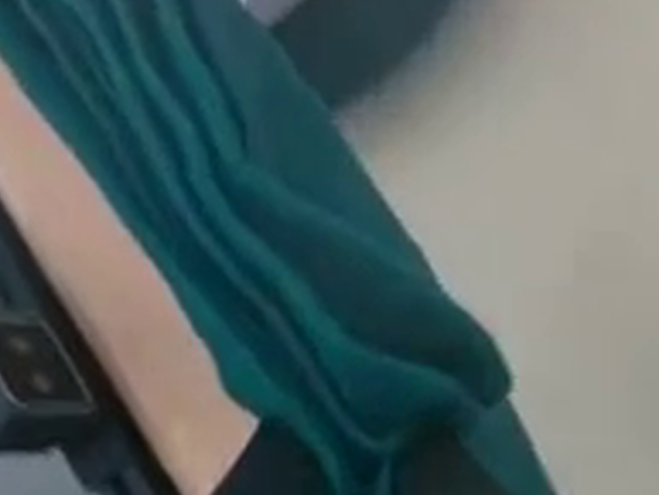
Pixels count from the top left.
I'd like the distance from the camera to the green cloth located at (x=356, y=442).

It's 9.4 centimetres away.

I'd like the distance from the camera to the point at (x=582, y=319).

It's 34.8 centimetres away.

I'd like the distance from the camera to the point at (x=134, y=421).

It's 42.3 centimetres away.

